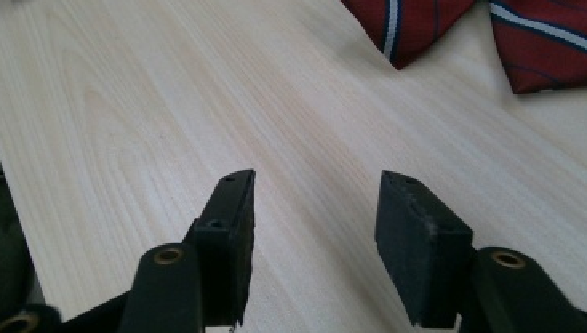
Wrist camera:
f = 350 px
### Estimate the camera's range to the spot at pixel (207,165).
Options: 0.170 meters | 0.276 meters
0.170 meters

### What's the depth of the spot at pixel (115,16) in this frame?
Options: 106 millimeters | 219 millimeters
219 millimeters

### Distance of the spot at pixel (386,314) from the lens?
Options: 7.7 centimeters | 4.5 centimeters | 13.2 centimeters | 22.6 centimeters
13.2 centimeters

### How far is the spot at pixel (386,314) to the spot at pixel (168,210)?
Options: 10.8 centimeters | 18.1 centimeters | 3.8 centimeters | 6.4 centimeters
10.8 centimeters

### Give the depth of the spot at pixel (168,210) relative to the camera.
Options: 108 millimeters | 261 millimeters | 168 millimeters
168 millimeters

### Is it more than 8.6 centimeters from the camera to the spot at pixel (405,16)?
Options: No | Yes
Yes

